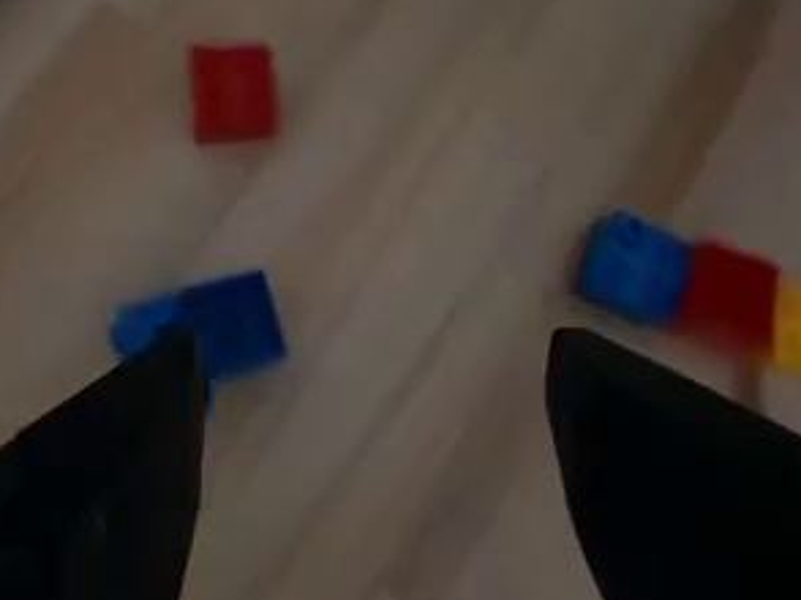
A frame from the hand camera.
- How wide do my fingers need to spread to hold the small red brick at x=232, y=66, in inches?
- roughly 1.2 in
- How much is the width of the small blue brick at x=633, y=274, in inches?
- roughly 1.5 in
